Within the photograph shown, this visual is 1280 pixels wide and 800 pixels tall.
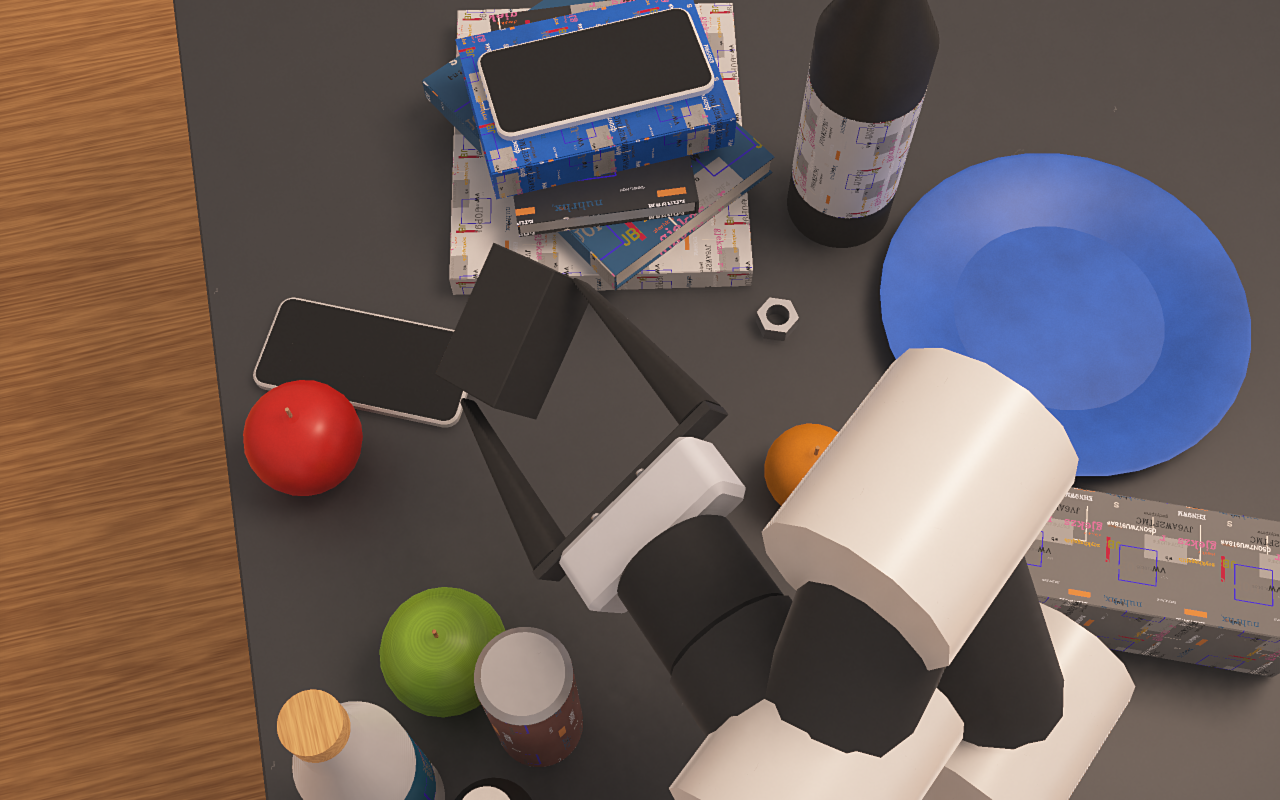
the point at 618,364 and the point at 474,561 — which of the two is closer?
the point at 474,561

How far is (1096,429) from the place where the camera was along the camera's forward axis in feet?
3.001

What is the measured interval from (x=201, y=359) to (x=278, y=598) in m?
0.850

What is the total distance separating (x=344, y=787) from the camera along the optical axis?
664 millimetres

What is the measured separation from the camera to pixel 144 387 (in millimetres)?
1637

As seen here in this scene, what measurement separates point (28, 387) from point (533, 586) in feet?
3.346

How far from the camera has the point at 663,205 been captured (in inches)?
36.71

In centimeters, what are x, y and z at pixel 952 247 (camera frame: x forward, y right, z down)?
(97.6, 22.5, -11.0)

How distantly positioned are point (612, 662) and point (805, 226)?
0.344 m

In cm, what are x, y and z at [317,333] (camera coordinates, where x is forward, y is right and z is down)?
(94.9, -22.5, -4.6)

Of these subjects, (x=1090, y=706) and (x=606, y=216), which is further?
(x=606, y=216)

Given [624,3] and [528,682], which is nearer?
[528,682]

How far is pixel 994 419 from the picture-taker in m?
0.553

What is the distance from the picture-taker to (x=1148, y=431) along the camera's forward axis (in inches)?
35.83

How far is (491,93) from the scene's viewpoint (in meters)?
0.925

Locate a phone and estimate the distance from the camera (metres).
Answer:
(362,360), 0.940 metres

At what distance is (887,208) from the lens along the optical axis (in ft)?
3.164

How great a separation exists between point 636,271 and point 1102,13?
0.446 metres
